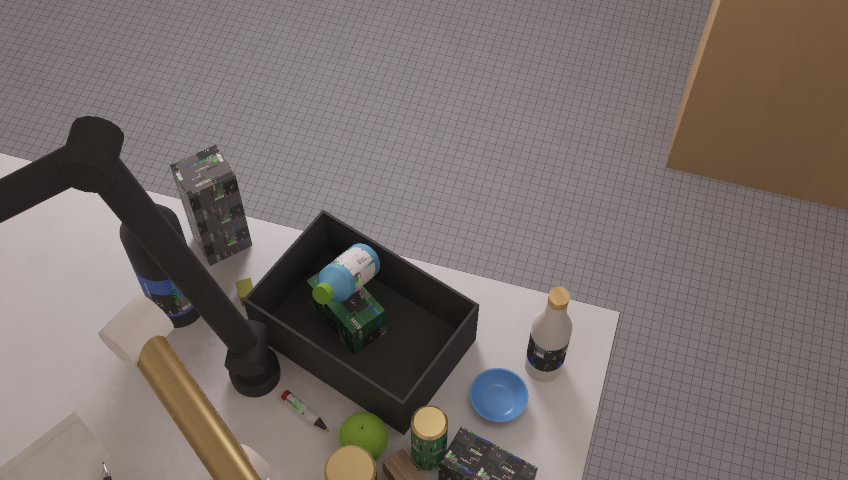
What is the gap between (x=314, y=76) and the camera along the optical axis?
303.1 cm

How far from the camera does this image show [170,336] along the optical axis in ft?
5.91

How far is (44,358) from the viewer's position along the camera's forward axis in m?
1.78

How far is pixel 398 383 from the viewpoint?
69.15 inches

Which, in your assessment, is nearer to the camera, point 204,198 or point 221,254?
point 204,198

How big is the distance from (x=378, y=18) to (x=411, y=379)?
1.62 metres

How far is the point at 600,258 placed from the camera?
2737mm

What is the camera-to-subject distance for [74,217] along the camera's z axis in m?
1.92

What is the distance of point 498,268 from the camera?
8.926 ft

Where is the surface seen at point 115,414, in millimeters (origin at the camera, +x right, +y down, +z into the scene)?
(-478, 271, 1730)

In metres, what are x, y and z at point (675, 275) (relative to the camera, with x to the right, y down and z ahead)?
(0.612, 0.086, 2.713)

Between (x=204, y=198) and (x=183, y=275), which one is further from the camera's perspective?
(x=204, y=198)

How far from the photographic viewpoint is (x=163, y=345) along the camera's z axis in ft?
4.28

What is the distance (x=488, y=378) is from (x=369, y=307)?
21.8 cm

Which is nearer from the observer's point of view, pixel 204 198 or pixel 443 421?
pixel 443 421

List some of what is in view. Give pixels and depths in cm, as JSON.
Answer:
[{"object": "bottle", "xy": [346, 274], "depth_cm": 167.7}, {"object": "box", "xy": [212, 204], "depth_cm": 173.7}]

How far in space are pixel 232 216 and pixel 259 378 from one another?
0.27 m

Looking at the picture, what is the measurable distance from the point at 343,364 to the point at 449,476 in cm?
22.6
